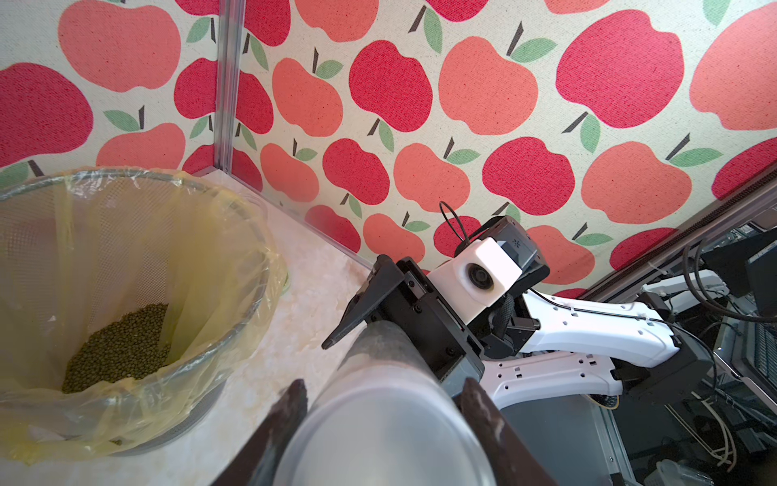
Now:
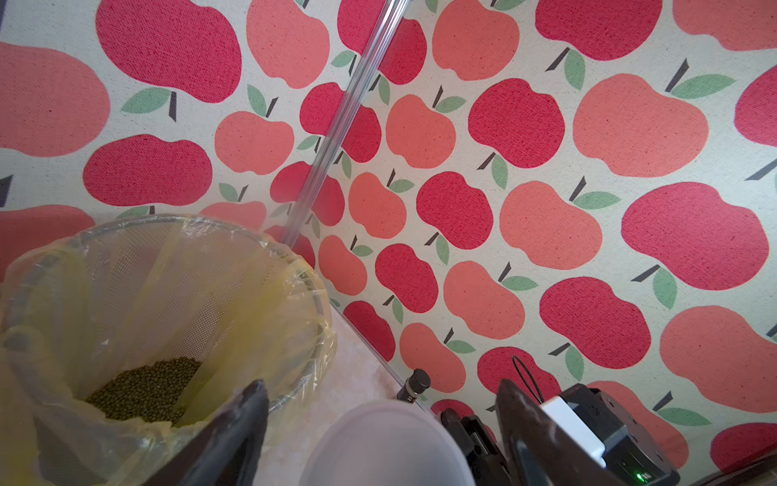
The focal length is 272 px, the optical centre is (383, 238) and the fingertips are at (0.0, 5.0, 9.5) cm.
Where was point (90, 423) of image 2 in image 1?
[45, 404]
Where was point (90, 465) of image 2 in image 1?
[65, 432]
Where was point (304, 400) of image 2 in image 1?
[261, 319]
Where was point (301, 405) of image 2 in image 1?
[260, 323]
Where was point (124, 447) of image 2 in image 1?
[93, 410]
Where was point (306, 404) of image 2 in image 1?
[268, 319]
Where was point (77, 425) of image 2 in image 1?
[33, 408]
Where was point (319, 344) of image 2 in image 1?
[265, 269]
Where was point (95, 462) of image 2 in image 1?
[68, 428]
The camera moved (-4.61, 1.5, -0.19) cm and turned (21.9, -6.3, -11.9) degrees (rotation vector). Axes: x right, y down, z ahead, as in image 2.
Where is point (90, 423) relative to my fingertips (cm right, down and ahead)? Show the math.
Same point in image 1: (45, 404)
Lens distortion: small, but non-square pixels can throw off triangulation
Estimated depth ≈ 15.0 cm
Right of the camera ≈ -16.2 cm
Down from the camera ≈ 9.6 cm
From the fingertips = (right, down, depth) - fingertips = (-16.2, 9.6, 15.0) - (0.0, 5.0, 9.5) = (-16.2, 4.6, 5.5) cm
Between the fingers? no
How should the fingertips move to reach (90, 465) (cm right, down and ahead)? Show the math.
Same point in image 1: (65, 432)
Lens distortion: small, but non-square pixels can throw off triangulation
Estimated depth ≈ 14.7 cm
Right of the camera ≈ -15.9 cm
Down from the camera ≈ 11.6 cm
From the fingertips = (right, down, depth) - fingertips = (-15.9, 11.6, 14.7) - (0.0, 5.0, 9.5) = (-15.9, 6.6, 5.2) cm
Between the fingers? no
